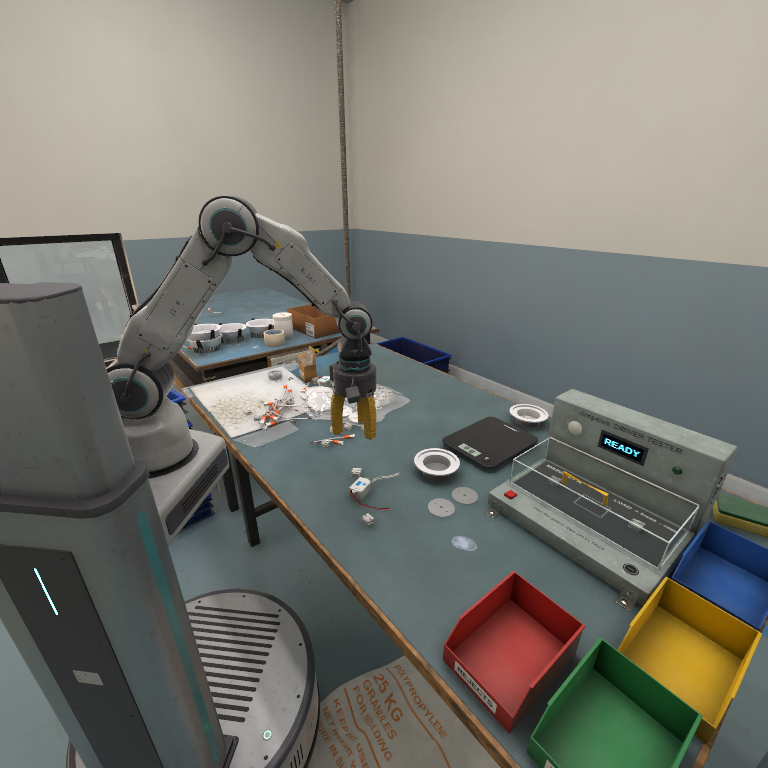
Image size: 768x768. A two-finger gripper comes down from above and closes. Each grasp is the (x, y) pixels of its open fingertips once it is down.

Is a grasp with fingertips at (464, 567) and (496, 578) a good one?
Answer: No

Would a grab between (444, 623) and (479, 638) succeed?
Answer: Yes

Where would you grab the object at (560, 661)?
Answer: [[540, 668], [558, 684]]

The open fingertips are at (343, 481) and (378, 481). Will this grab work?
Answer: No

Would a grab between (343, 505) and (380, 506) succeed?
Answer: No

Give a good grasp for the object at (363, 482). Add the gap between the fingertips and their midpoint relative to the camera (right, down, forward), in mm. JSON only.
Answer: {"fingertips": [[340, 493], [379, 489]], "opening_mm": 89, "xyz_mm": [-54, 244, 928]}

